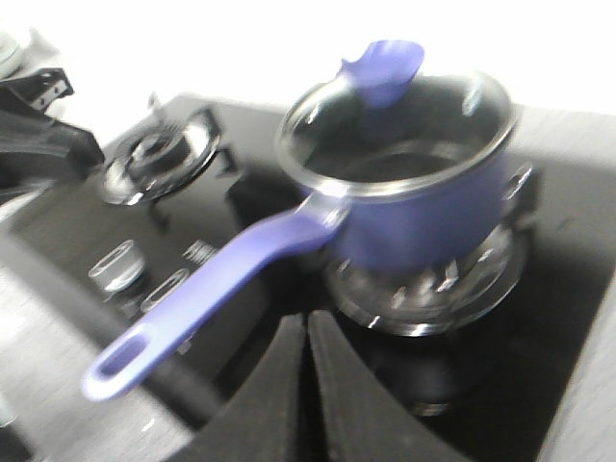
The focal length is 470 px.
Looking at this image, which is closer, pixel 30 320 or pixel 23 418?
pixel 23 418

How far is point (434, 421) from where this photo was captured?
32.4 cm

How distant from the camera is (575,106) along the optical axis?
0.529 meters

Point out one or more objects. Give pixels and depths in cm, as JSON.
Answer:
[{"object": "control dials", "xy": [115, 269], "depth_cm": 52.9}, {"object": "lilac knob", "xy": [380, 67], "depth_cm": 35.2}, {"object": "pot", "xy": [413, 192], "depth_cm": 29.5}]

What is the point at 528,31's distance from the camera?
1.649 ft

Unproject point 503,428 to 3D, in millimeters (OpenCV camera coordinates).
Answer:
(125, 135, 309)

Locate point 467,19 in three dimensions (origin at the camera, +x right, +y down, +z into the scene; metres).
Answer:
(0.173, -0.224, 0.528)

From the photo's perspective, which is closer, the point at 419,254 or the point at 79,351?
the point at 419,254

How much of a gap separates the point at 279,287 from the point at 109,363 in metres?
0.217

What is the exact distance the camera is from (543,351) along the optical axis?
340 millimetres

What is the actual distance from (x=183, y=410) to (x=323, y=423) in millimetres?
352

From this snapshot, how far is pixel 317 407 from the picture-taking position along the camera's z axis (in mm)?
80

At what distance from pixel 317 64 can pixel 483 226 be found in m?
0.420

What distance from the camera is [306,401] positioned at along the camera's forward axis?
0.272 ft

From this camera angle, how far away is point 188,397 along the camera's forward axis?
0.391 m

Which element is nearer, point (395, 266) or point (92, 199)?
point (395, 266)

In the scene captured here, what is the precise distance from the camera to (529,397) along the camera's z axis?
1.047ft

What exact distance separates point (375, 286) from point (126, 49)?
73.3 cm
